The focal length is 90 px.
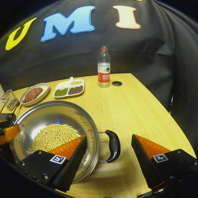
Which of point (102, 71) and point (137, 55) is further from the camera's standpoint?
point (137, 55)

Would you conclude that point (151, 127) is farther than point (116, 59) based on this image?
No

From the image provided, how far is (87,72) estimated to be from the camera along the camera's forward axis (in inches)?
21.65

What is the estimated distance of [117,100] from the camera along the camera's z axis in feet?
1.125

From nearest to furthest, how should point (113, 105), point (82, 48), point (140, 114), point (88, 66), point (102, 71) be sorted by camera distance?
1. point (140, 114)
2. point (113, 105)
3. point (102, 71)
4. point (82, 48)
5. point (88, 66)

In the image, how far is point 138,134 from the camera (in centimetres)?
21.2

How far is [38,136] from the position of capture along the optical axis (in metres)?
0.212

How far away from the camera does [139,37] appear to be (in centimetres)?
37.5

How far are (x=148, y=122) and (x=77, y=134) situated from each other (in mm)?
220

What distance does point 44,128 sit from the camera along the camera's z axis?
0.238m

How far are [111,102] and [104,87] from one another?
0.122 m

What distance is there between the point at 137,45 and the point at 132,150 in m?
0.605

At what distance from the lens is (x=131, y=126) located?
9.32 inches

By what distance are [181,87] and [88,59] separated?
65.8 cm

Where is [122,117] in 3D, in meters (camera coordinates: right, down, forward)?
(0.076, 0.068, 0.270)

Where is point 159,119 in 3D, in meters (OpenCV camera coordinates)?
(0.206, 0.078, 0.243)

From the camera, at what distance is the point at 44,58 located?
44.1cm
